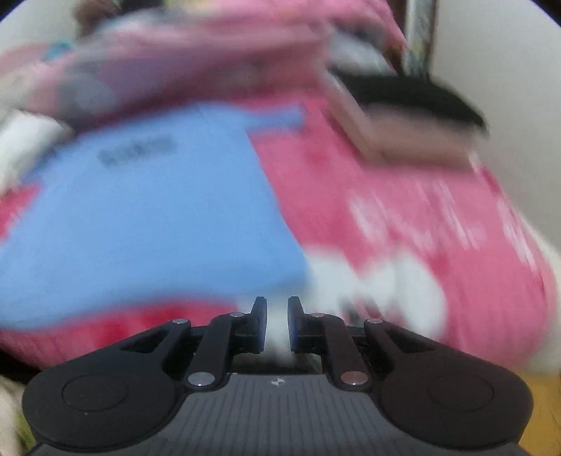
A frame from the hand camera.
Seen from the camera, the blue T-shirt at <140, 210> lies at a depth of 12.9 in.
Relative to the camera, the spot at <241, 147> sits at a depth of 17.5 in.
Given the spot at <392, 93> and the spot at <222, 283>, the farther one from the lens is the spot at <392, 93>.
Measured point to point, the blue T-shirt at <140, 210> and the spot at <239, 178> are 5.9 in apart.
